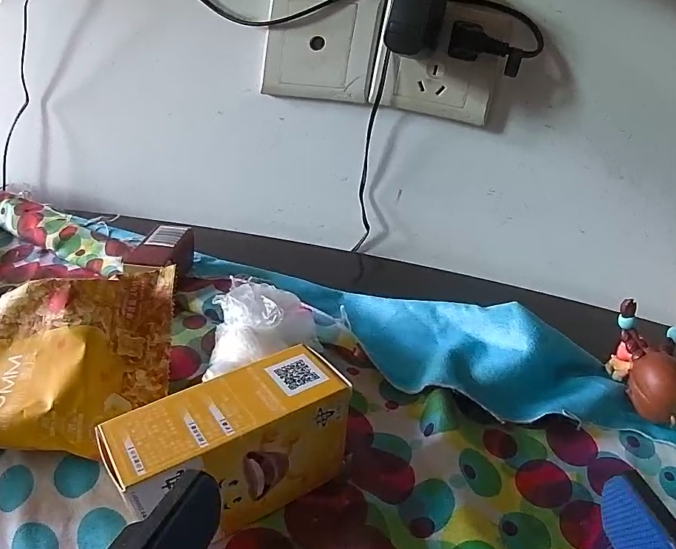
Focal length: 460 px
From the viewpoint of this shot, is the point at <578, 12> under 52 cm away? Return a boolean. True
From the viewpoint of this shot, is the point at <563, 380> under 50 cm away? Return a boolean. True
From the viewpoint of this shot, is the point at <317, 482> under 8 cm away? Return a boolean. False
